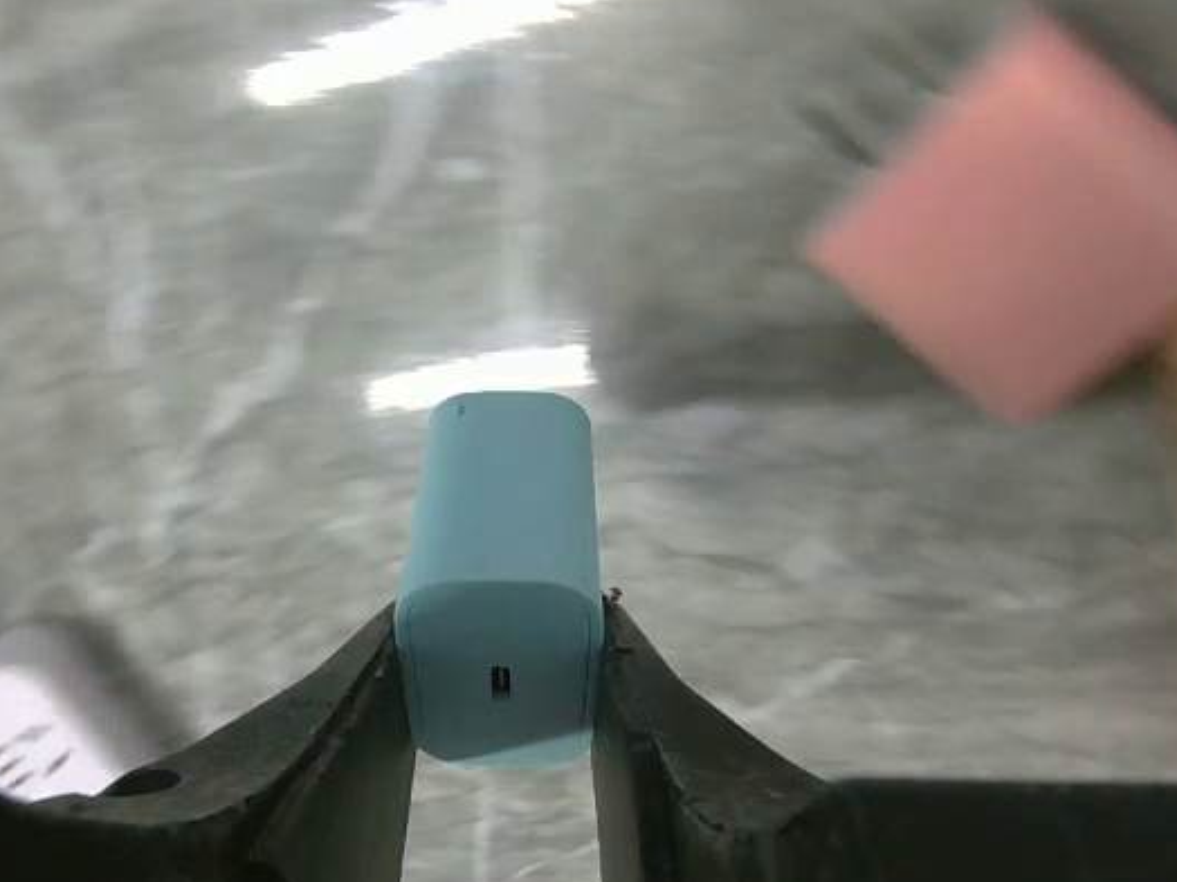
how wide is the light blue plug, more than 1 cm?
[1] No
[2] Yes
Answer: [2]
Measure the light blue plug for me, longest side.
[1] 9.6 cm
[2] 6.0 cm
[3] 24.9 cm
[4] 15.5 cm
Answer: [2]
